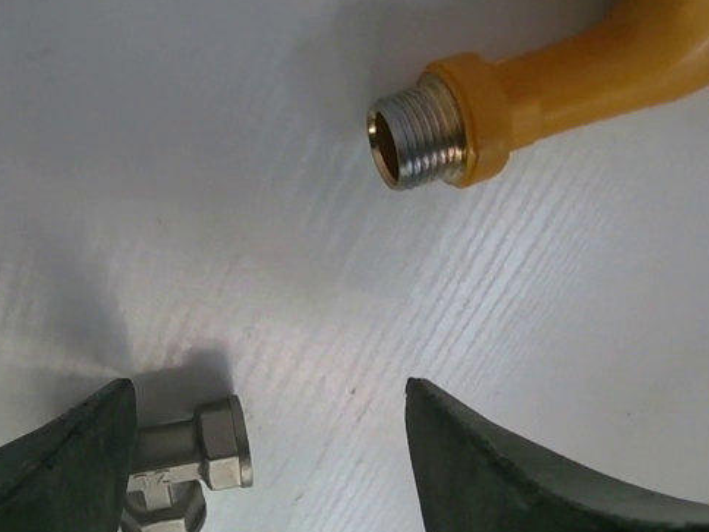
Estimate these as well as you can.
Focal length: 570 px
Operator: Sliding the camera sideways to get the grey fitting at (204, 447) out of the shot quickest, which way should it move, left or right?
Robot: Right
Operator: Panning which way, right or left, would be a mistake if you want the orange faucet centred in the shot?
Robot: Left
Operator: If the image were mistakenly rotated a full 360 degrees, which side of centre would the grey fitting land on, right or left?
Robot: Left
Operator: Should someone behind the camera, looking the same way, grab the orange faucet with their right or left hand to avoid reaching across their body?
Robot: Right
